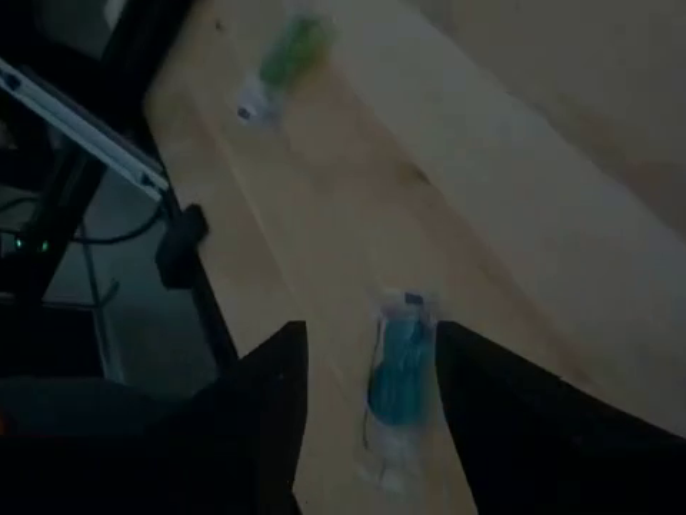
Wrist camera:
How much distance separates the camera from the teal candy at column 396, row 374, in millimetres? 186 millimetres
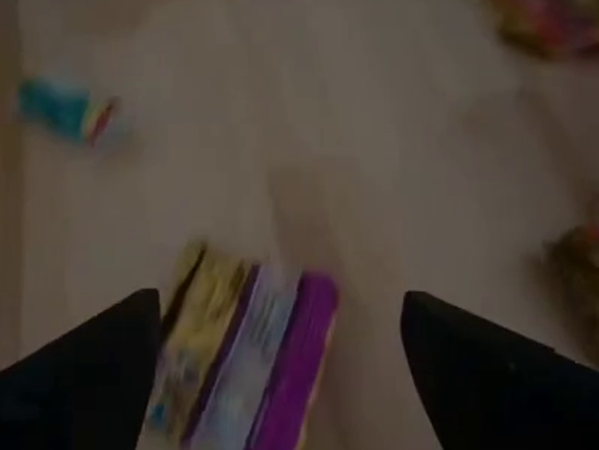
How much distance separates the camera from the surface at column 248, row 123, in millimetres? 238 millimetres
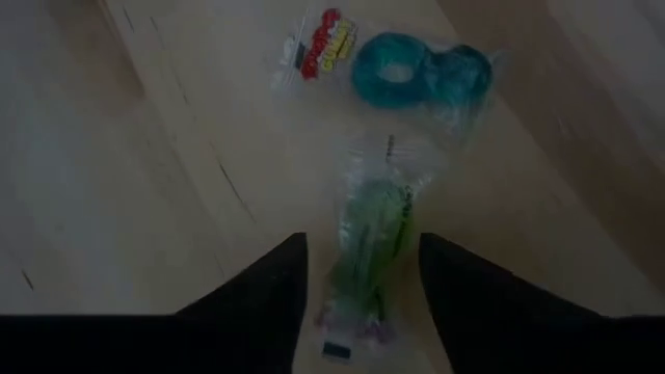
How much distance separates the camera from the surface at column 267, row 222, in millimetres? 124 millimetres
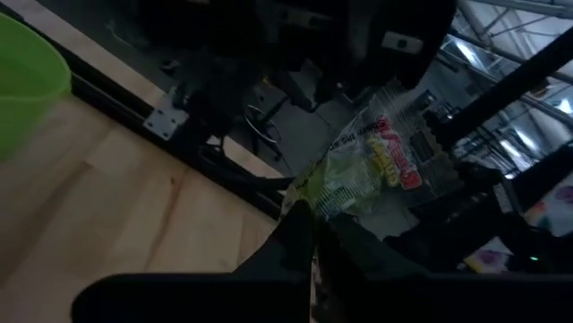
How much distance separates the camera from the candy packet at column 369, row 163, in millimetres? 108 millimetres
